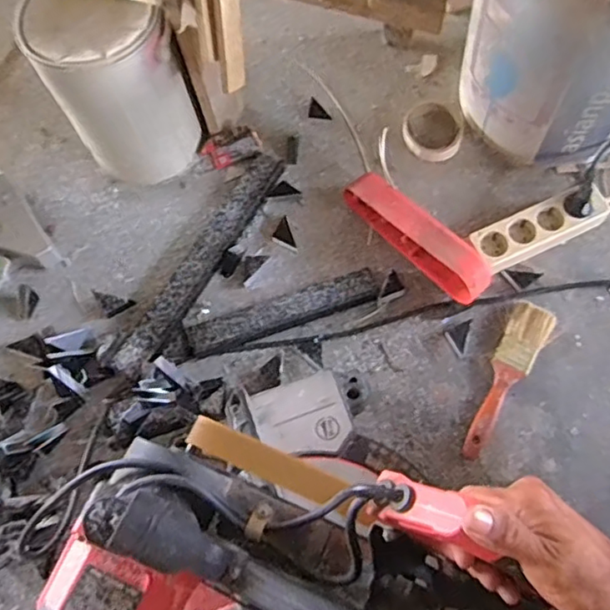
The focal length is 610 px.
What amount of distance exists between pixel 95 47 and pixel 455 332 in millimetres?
556

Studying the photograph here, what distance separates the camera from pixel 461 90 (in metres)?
0.909

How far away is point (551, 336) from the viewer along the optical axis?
771mm

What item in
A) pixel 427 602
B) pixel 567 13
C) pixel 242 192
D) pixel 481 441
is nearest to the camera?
pixel 427 602

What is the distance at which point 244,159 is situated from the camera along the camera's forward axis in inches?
36.12

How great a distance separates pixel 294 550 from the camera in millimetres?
486

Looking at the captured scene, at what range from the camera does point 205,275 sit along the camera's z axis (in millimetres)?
840

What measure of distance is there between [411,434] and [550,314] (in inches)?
9.53

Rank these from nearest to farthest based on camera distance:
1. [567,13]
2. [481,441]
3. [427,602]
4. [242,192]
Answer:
[427,602] < [567,13] < [481,441] < [242,192]

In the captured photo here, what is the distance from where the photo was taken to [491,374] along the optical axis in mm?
768

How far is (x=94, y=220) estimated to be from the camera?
35.36 inches

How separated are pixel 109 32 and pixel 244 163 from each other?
0.833 feet

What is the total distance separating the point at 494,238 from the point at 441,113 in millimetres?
216

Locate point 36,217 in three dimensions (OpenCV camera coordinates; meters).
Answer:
(-0.379, -0.123, 0.888)

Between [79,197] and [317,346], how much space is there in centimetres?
42.1

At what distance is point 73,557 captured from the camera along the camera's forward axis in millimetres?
473

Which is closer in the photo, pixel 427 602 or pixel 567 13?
pixel 427 602

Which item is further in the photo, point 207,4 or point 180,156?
point 180,156

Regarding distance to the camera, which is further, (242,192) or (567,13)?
(242,192)

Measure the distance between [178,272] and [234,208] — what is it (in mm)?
122

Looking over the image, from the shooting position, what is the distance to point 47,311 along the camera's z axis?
84.9 centimetres

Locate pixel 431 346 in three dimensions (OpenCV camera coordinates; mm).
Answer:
(167, 55, 796)

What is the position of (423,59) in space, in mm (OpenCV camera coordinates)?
(186, -383, 953)
